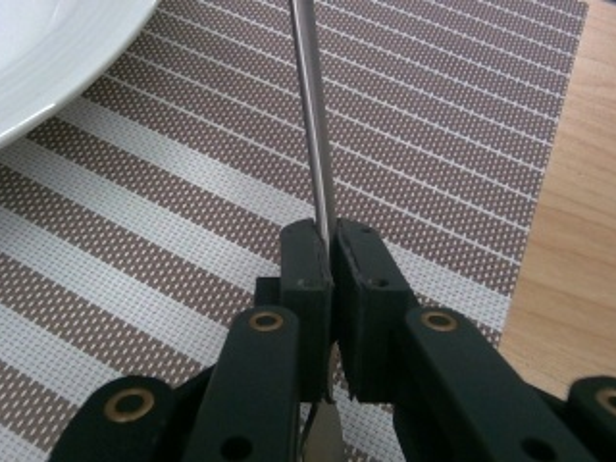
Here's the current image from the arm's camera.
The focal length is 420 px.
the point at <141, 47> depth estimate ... 15.2 cm
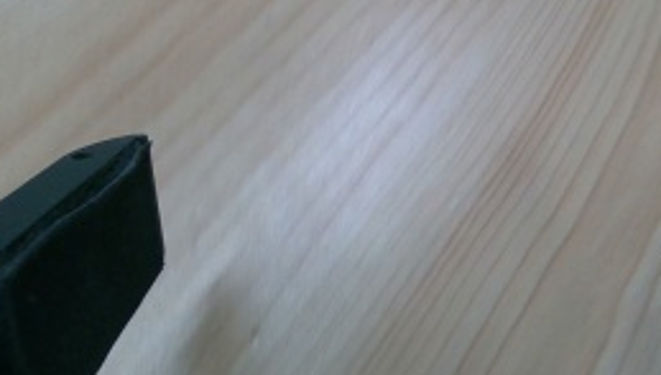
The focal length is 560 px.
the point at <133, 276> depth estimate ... 8.9 cm
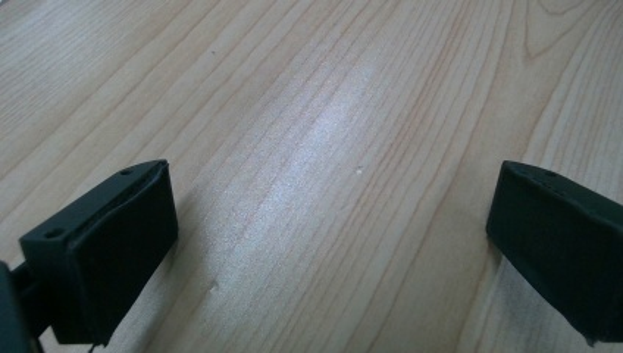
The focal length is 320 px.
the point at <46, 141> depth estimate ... 10.8 cm
